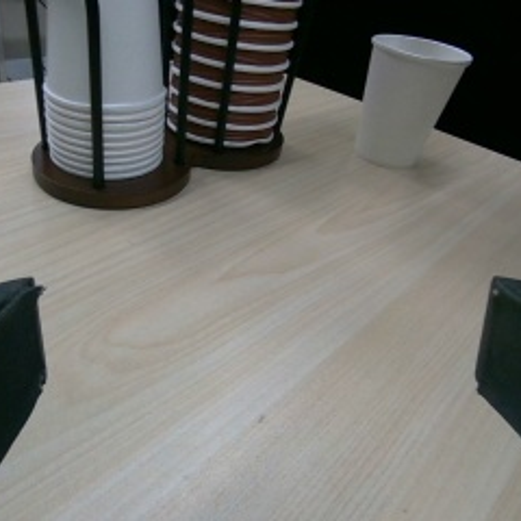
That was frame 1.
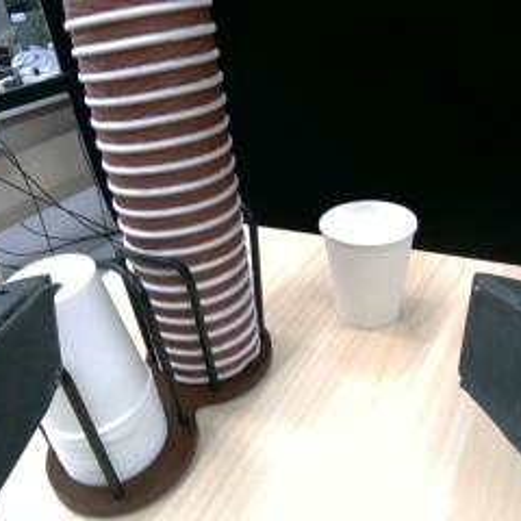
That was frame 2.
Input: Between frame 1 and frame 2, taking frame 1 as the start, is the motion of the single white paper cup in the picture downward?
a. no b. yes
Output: b
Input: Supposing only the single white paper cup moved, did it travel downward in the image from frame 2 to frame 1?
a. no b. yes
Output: a
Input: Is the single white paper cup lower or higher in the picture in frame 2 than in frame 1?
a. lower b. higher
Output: a
